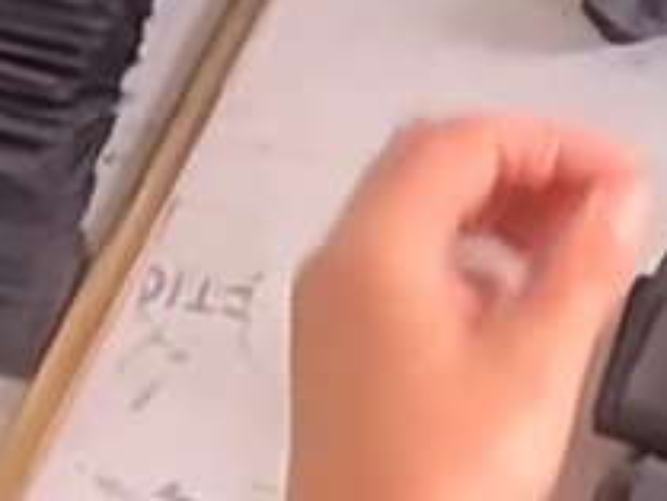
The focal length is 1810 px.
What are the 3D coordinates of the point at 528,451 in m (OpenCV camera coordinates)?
(0.042, 0.044, 0.397)

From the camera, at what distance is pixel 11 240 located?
55.9 centimetres

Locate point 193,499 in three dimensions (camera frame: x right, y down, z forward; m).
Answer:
(-0.040, 0.072, 0.545)

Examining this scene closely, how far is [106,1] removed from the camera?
1.838ft

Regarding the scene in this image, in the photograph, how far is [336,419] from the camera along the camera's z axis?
399 millimetres

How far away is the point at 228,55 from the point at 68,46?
0.191ft

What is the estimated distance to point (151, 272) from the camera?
1.879 feet

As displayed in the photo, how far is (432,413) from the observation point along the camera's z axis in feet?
1.293

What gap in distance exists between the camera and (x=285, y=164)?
1.899 feet

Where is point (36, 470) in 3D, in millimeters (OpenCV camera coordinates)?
(-85, 64, 553)

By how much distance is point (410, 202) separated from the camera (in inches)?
16.34

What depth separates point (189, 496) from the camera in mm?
545

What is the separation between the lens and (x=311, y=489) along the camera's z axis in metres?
0.398
